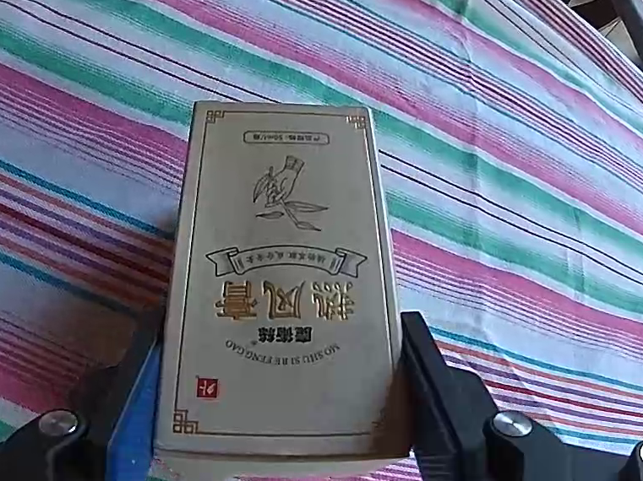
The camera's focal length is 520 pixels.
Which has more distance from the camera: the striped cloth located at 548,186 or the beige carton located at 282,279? The striped cloth.
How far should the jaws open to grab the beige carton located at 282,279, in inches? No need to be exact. 2 inches.
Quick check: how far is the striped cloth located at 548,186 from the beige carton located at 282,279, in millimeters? 216 millimeters.
